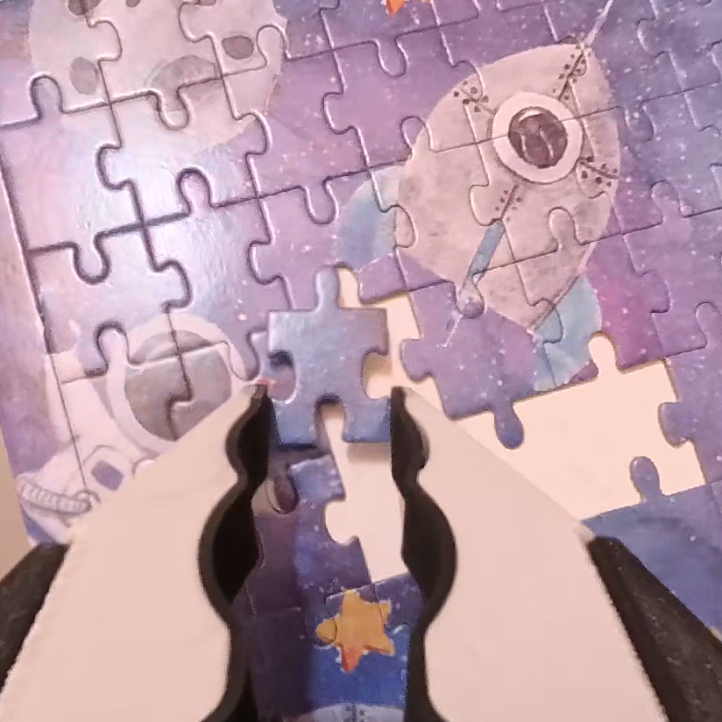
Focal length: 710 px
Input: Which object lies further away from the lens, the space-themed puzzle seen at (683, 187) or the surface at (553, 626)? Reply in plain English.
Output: The space-themed puzzle seen at (683, 187) is deeper.
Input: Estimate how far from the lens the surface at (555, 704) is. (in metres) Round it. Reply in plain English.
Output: Its depth is about 0.07 m.
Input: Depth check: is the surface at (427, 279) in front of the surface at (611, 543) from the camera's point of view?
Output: no
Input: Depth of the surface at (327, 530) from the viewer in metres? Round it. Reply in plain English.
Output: That's 0.15 m.
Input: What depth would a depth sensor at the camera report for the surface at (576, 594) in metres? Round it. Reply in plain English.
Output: Looks like 0.08 m.
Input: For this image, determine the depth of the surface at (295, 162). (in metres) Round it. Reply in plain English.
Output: Depth: 0.18 m.
